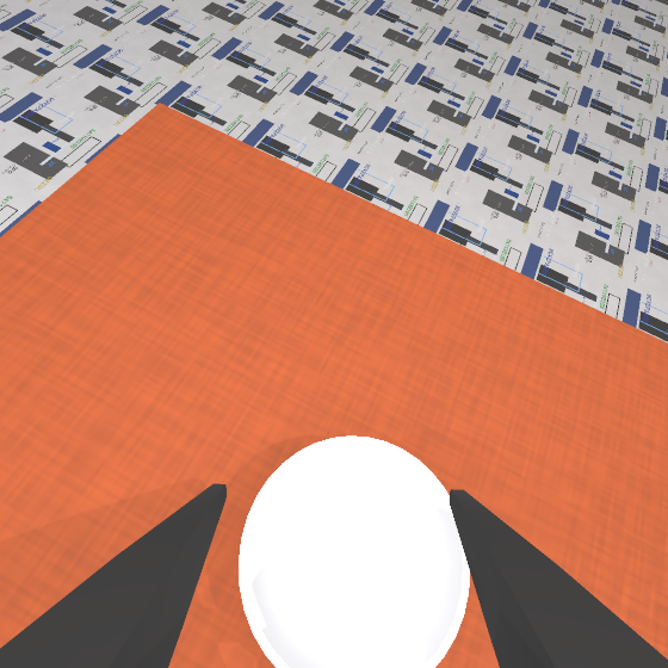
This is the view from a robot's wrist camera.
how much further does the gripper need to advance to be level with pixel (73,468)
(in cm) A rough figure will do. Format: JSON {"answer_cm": 1}
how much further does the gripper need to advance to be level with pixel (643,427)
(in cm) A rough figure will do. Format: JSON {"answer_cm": 6}
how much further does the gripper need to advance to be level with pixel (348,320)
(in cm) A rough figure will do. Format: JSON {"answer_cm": 8}
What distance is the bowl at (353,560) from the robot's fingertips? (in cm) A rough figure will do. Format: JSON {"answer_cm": 3}
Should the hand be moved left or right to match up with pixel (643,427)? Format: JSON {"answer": "right"}
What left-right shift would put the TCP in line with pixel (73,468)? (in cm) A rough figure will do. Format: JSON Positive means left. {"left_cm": 12}
